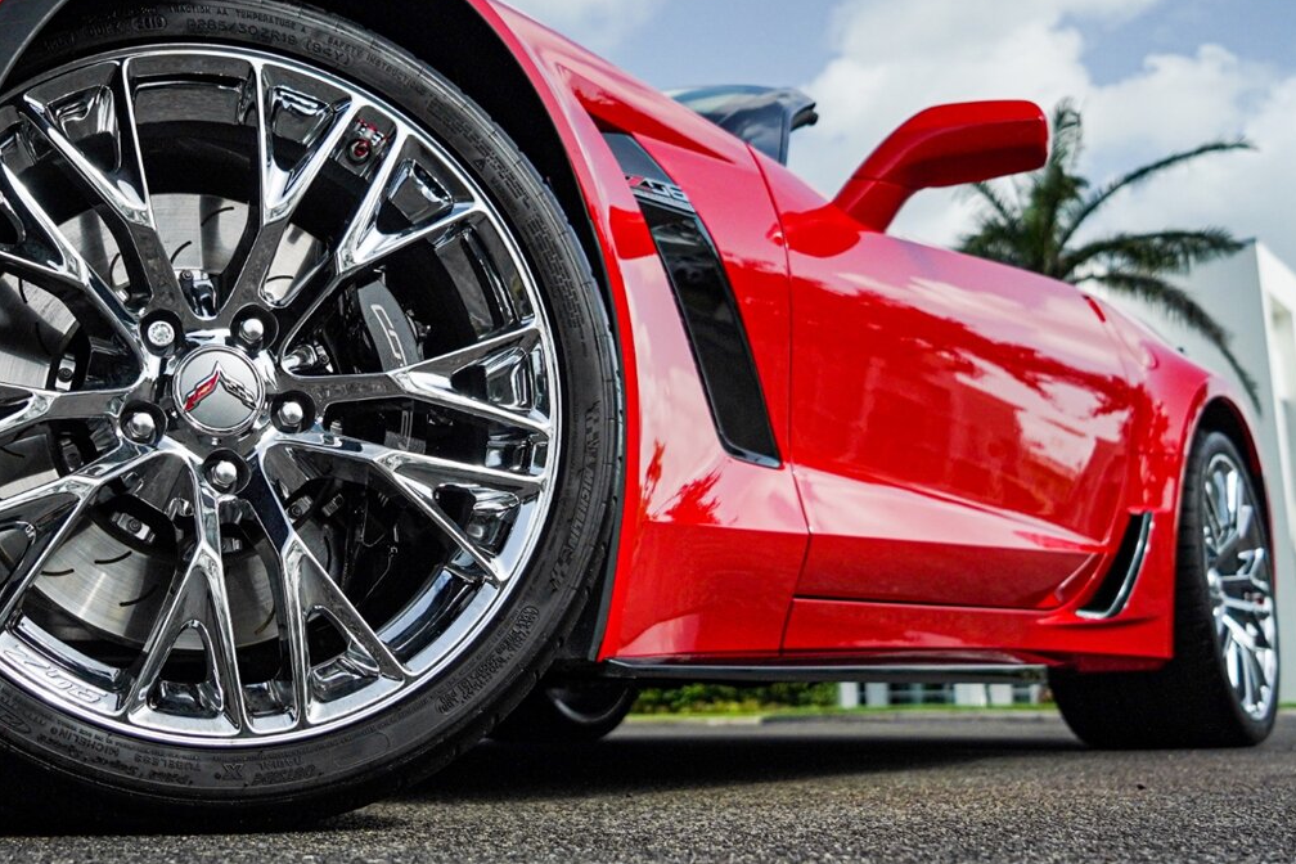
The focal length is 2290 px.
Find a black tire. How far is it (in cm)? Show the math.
Location: (409, 725)
Edge pixels: (139, 818), (495, 127)
Size in pixels = √((495 − 139)² + (818 − 127)²) = 777 px
Actual size ≈ 64.5 cm
Depth = focal length × actual size ÷ size in pixels = 2290 × 64.5 ÷ 777 = 190.1 cm
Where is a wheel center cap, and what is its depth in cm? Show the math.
Location: (219, 390)
Edge pixels: (178, 370), (257, 410)
Size in pixels = √((257 − 178)² + (410 − 370)²) = 89 px
Actual size ≈ 7.4 cm
Depth = focal length × actual size ÷ size in pixels = 2290 × 7.4 ÷ 89 = 190.4 cm
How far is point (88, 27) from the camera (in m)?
1.89
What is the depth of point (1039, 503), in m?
2.77
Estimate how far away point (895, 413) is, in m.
2.50
